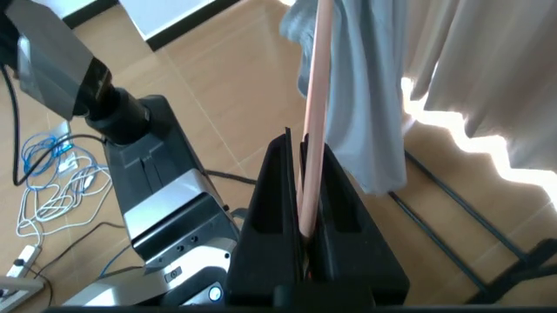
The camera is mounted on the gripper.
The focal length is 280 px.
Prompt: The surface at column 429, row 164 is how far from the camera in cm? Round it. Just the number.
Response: 106

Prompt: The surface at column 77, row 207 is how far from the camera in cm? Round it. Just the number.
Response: 137

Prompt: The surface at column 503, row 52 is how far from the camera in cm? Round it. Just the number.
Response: 77

